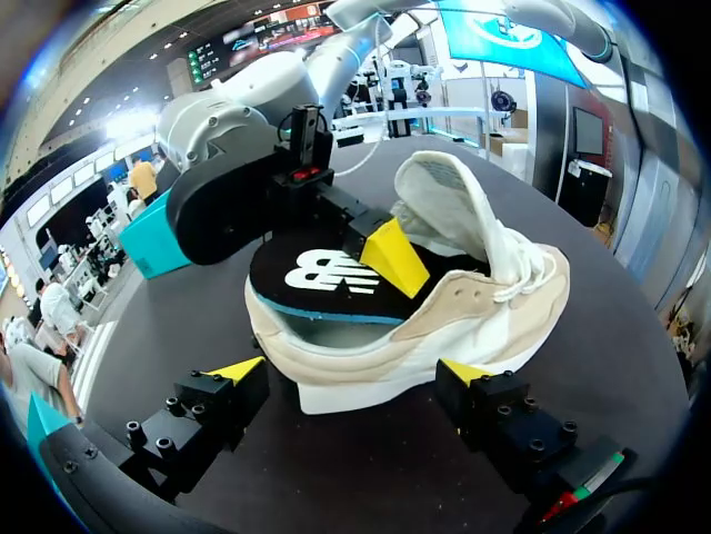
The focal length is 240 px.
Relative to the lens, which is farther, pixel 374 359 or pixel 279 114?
pixel 279 114

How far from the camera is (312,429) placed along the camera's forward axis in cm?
15.9

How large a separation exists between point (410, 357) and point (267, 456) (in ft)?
0.490

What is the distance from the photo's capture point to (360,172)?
57.9 centimetres

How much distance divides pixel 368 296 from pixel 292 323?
0.146 ft

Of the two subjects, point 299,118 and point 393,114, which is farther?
point 393,114

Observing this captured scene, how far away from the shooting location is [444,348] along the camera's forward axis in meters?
0.124

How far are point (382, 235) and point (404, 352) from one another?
6.3 centimetres

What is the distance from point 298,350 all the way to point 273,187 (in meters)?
0.097

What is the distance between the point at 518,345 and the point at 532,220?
284 millimetres

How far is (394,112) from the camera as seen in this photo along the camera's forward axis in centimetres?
182.6

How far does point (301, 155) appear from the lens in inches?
4.81

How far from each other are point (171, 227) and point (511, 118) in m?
3.052

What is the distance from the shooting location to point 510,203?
0.353 m

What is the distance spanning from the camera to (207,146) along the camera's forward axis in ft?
0.467

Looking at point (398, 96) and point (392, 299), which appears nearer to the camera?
point (392, 299)

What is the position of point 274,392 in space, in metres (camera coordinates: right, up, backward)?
(-0.072, -0.111, -0.190)

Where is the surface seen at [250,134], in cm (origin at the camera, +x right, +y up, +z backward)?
(-7.8, 10.5, -14.4)

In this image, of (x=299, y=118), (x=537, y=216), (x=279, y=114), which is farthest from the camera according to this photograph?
(x=537, y=216)

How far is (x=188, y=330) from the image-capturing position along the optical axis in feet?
0.877

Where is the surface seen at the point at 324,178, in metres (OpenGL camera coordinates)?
(-0.017, 0.058, -0.137)

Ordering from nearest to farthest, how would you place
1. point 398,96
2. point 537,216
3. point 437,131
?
point 537,216 → point 398,96 → point 437,131

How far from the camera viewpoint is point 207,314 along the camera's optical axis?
28.6 centimetres
